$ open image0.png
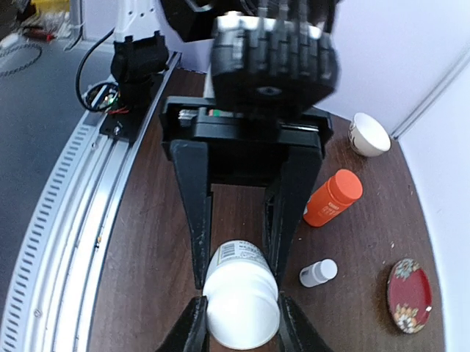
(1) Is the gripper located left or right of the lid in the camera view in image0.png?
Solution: left
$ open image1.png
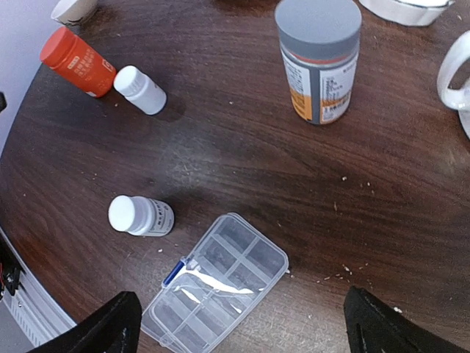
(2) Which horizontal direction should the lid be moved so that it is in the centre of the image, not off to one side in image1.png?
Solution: left
